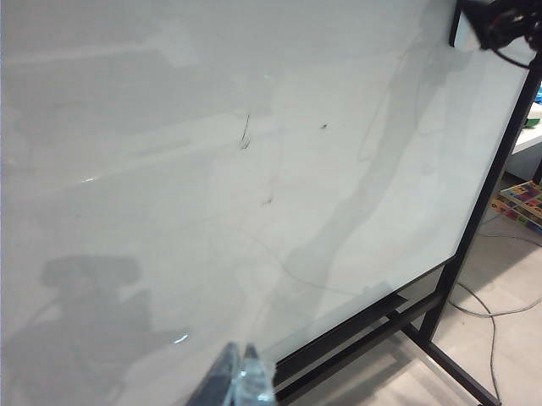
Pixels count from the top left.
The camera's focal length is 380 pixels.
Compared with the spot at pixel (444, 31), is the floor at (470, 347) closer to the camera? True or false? False
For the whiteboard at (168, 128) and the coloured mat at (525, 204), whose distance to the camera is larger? The coloured mat
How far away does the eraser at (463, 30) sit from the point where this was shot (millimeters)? 539mm
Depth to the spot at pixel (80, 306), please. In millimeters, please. 412mm
